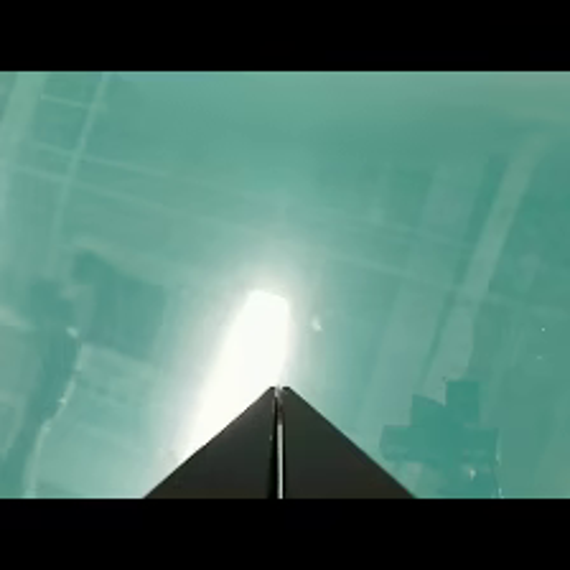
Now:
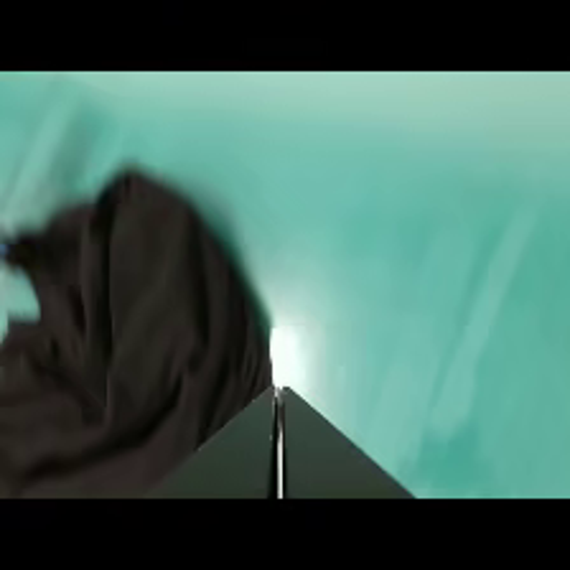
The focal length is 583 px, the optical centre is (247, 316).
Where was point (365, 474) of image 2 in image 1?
on the gripper
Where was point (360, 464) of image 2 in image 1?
on the gripper
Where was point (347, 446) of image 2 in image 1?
on the gripper
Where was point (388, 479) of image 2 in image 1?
on the gripper
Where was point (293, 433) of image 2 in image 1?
on the gripper
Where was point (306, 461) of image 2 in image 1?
on the gripper
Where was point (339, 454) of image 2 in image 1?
on the gripper
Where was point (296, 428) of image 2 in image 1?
on the gripper
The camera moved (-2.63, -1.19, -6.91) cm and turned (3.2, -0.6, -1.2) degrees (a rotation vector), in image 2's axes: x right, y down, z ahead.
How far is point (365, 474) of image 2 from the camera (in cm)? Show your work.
In image 1: it moves with the camera, so can't triangulate
Depth ≈ 11.0 cm
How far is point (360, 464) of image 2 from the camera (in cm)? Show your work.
In image 1: it moves with the camera, so can't triangulate
Depth ≈ 11.5 cm
